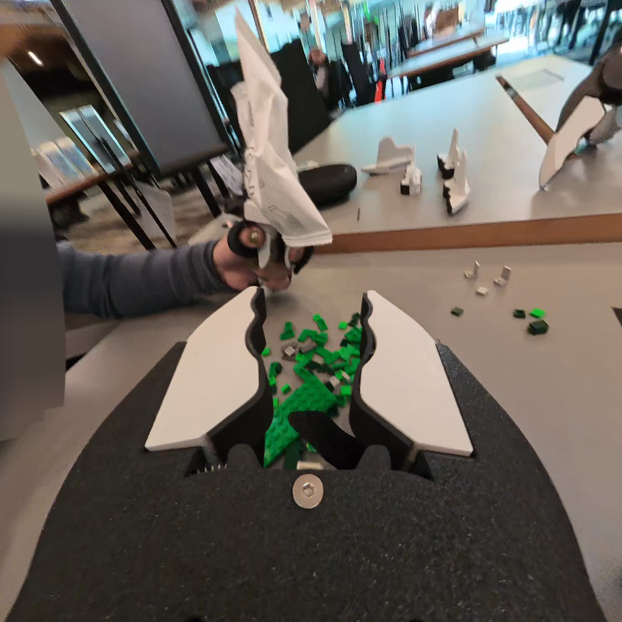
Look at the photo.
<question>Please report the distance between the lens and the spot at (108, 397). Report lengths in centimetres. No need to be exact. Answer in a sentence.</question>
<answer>In camera coordinates, the spot at (108, 397) has a depth of 29 centimeters.</answer>
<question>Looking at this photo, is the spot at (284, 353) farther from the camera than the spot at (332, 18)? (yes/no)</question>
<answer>No.</answer>
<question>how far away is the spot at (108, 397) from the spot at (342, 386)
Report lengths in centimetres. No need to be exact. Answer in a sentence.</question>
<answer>The actual distance between the spot at (342, 386) and the spot at (108, 397) is close to 27 centimeters.</answer>
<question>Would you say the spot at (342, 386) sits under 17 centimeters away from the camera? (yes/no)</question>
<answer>No.</answer>
